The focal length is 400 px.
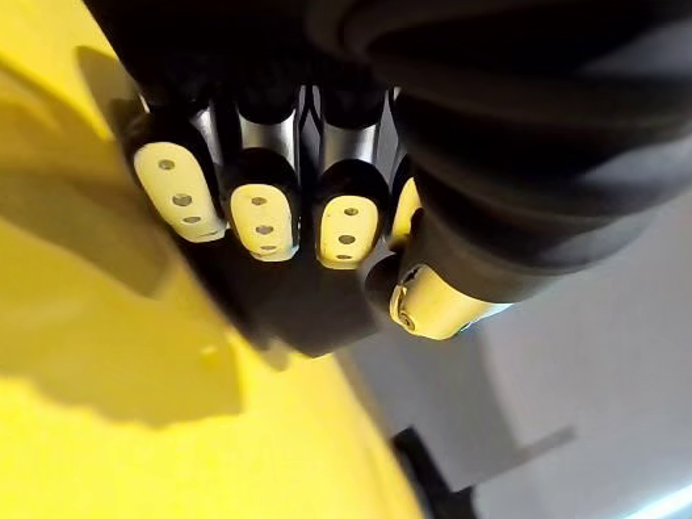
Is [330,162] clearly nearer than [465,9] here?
No

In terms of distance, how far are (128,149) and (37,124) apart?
0.152 ft

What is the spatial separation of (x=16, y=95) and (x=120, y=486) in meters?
0.121

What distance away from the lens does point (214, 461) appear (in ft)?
0.368

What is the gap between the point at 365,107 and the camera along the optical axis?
0.100 meters

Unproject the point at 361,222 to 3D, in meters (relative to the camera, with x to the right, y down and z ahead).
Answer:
(0.004, -0.010, 0.111)

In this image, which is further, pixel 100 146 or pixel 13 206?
pixel 100 146

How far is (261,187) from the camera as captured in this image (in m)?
0.108

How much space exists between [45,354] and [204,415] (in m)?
0.060

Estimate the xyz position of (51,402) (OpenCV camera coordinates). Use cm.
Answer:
(-4.6, 2.2, 6.3)

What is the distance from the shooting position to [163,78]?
0.086 meters

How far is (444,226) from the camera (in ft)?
0.239

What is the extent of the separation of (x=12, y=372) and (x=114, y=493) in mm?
24

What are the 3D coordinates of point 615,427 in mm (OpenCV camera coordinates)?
(567, 354, 820)

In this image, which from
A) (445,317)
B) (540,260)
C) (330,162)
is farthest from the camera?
(330,162)

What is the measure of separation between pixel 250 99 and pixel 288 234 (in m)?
0.044

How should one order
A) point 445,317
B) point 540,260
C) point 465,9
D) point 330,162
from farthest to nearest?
point 330,162 > point 445,317 > point 540,260 > point 465,9

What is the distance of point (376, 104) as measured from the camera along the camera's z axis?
0.101 m

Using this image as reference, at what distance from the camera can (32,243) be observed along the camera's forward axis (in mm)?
100

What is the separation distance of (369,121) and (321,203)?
0.083 feet

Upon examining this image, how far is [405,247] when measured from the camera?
11.0cm

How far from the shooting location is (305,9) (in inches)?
2.22
